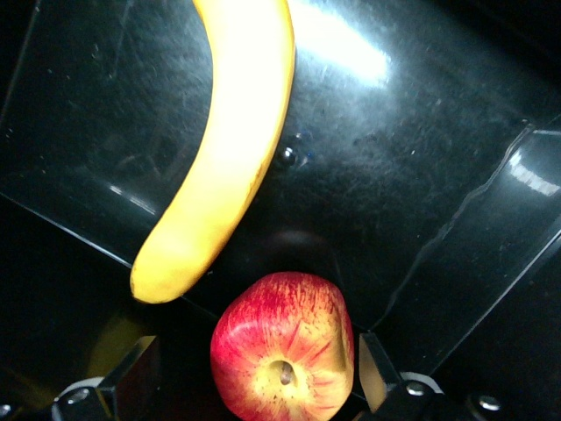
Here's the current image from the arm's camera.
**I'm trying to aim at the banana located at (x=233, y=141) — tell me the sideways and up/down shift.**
11 mm left and 94 mm up in the gripper frame.

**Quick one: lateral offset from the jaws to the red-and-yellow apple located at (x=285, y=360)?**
About 11 mm right.

